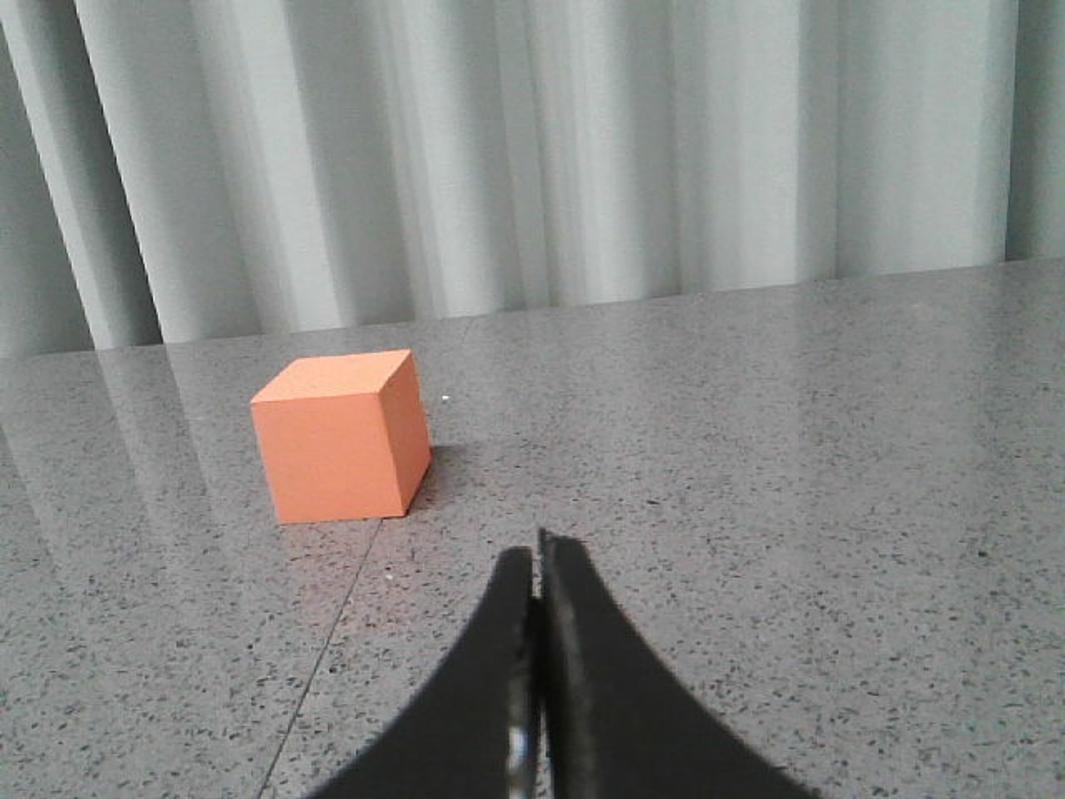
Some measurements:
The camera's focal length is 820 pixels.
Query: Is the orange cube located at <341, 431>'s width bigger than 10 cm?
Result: no
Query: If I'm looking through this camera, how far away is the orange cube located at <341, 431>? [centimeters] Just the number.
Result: 36.4
